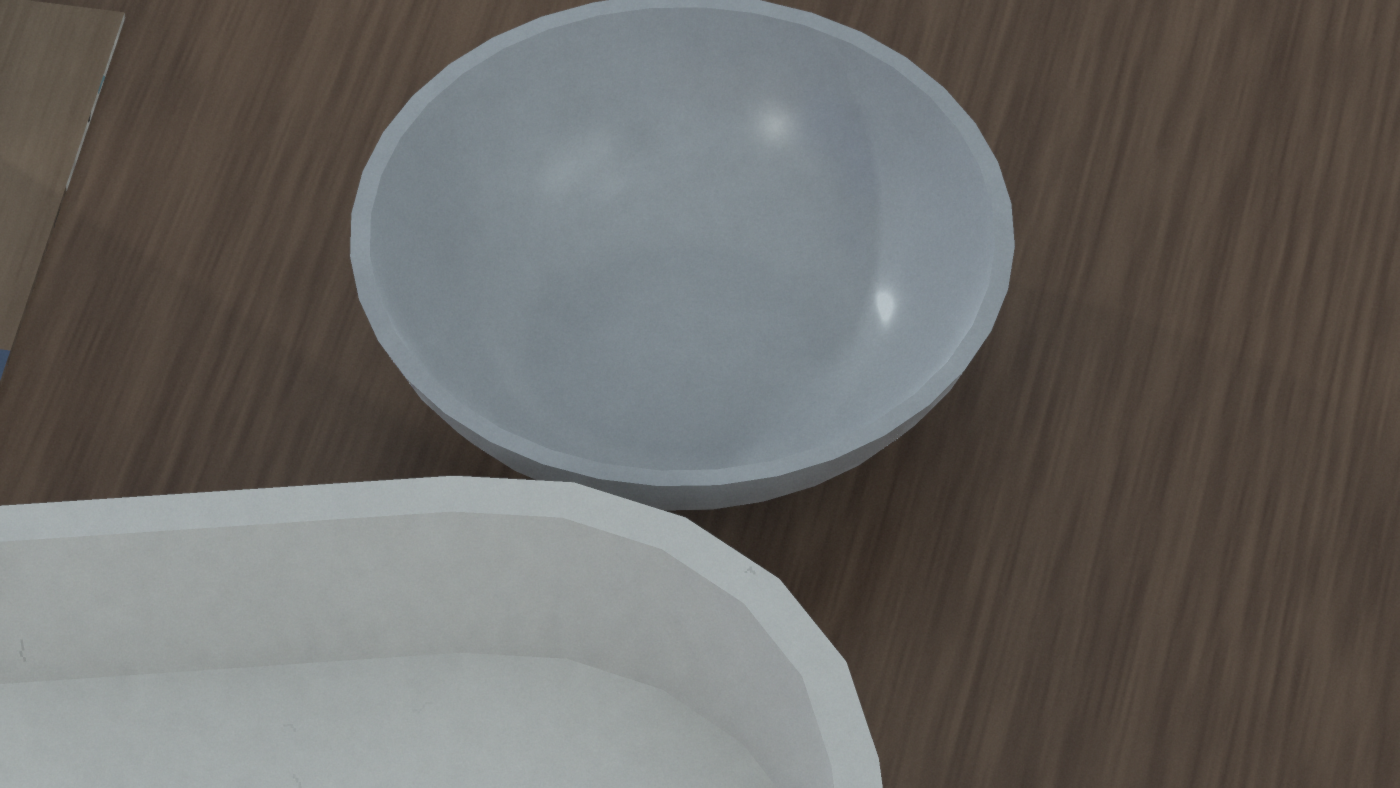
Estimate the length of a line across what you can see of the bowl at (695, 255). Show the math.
Physical span ~ 10.1 cm
Edge pixels: (350, 255), (1012, 255)
Span in the image = 1012 - 350 = 662 px
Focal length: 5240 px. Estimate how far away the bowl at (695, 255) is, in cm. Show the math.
Distance from the camera = focal length * physical span / span in the image = 5240 * 10.1 / 662 = 79.9 cm
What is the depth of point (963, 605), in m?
0.80
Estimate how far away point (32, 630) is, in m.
0.77
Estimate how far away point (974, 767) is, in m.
0.78
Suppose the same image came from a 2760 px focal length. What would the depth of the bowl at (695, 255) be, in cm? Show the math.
Distance from the camera = focal length * physical span / span in the image = 2760 * 10.1 / 662 = 42.1 cm
